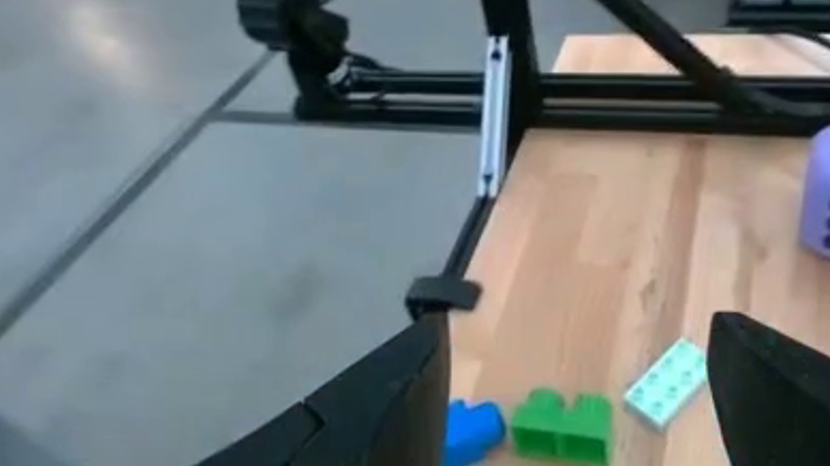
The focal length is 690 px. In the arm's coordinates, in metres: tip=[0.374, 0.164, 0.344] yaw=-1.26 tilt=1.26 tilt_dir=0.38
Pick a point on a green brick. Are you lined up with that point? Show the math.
Green brick: at (561, 432)
Where the gripper would land, going straight down: below the image
Gap right in the image ≈ -0.036 m
Gap up in the image ≈ 0.182 m
Image right, in the arm's axes = (cos(yaw), sin(yaw)) = (cos(-1.26), sin(-1.26)) = (0.306, -0.952)
Image up, in the arm's axes = (-sin(yaw), cos(yaw)) = (0.952, 0.306)
Move = gap right × image right + gap up × image up = -0.036 × (0.306, -0.952) + 0.182 × (0.952, 0.306) = (0.162, 0.090) m
Target = tip + move = (0.374, 0.164) + (0.162, 0.090) = (0.536, 0.254) m
Distance to move = √(0.162² + 0.090²) = 0.185 m
Lined up (within 0.02 m)? 0.185 ≥ 0.02, so no
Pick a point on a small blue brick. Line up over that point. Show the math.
Small blue brick: at (475, 430)
Where the gripper would land, going straight down: below the image
Gap right in the image ≈ -0.092 m
Gap up in the image ≈ 0.191 m
Image right, in the arm's axes = (cos(yaw), sin(yaw)) = (cos(-1.26), sin(-1.26)) = (0.306, -0.952)
Image up, in the arm's axes = (-sin(yaw), cos(yaw)) = (0.952, 0.306)
Move = gap right × image right + gap up × image up = -0.092 × (0.306, -0.952) + 0.191 × (0.952, 0.306) = (0.154, 0.146) m
Target = tip + move = (0.374, 0.164) + (0.154, 0.146) = (0.528, 0.310) m
Distance to move = √(0.154² + 0.146²) = 0.212 m
Lined up to begin with (within 0.02 m)? 0.212 ≥ 0.02, so no
